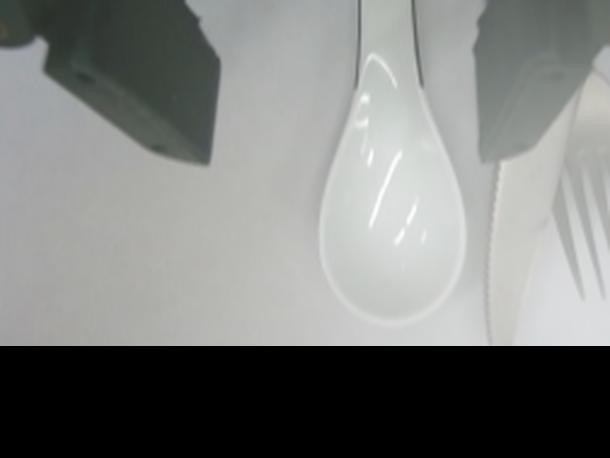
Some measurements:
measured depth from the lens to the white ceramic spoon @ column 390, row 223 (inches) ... 6.4
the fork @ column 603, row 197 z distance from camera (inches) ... 5.6
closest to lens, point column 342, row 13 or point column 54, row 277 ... point column 342, row 13
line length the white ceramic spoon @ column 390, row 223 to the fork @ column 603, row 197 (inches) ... 2.5
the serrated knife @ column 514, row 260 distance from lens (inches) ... 5.7
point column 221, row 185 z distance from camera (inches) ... 6.9
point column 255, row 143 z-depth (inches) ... 6.6
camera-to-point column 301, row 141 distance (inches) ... 6.5
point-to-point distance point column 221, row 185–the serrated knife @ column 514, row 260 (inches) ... 3.7
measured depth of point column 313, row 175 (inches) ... 6.6
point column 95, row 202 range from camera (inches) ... 7.4
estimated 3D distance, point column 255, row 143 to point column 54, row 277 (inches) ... 3.6
